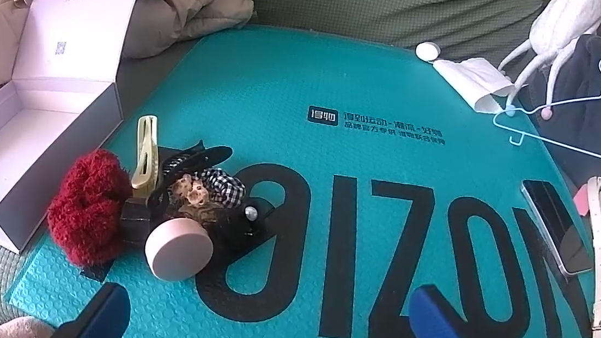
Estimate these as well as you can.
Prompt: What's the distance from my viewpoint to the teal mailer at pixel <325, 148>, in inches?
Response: 15.0 in

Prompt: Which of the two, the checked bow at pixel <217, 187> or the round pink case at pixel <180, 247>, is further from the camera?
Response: the checked bow

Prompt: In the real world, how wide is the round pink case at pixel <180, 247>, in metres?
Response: 0.049 m

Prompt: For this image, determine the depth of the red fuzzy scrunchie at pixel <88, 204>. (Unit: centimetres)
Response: 25.3 cm

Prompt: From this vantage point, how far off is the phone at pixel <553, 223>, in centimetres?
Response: 30.3 cm

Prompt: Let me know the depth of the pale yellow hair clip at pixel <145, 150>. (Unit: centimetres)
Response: 33.5 cm

